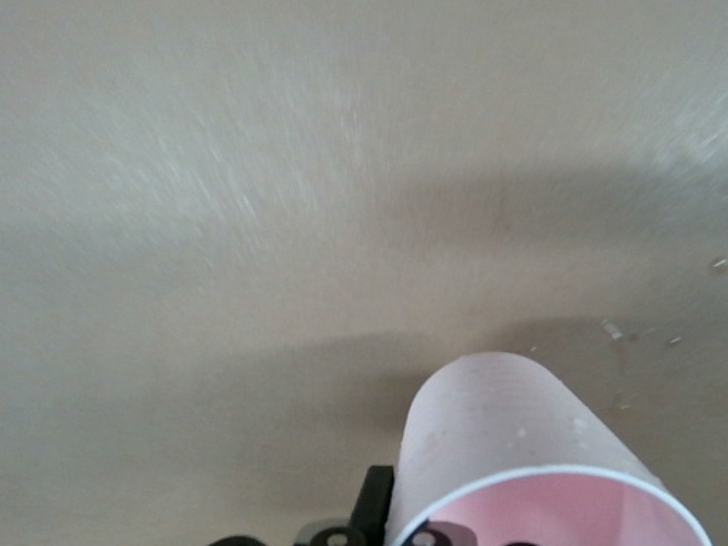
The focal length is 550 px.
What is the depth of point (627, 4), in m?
0.214
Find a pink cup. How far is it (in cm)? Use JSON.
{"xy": [506, 458], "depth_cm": 11.5}
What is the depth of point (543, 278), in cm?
23.8
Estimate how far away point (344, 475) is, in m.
0.257
